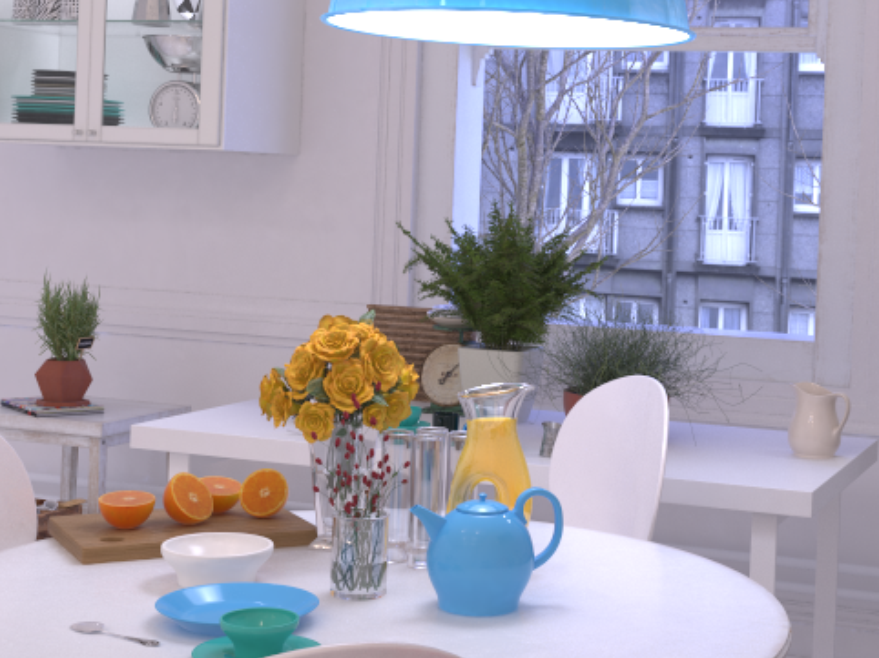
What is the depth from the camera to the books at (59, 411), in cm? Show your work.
Edges: (2, 407), (104, 409)
Real size across the line of sight ≈ 26.9 cm
Apparent size = √((104 - 2)² + (409 - 407)²) = 102 px
Focal length ≈ 1620 px
Distance from the camera = focal length · real size / apparent size = 1620 · 26.9 / 102 = 427.2 cm
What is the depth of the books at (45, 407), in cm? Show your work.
Edges: (0, 405), (103, 408)
Real size across the line of sight ≈ 27.3 cm
Apparent size = √((103 - 0)² + (408 - 405)²) = 103 px
Distance from the camera = focal length · real size / apparent size = 1620 · 27.3 / 103 = 429.4 cm
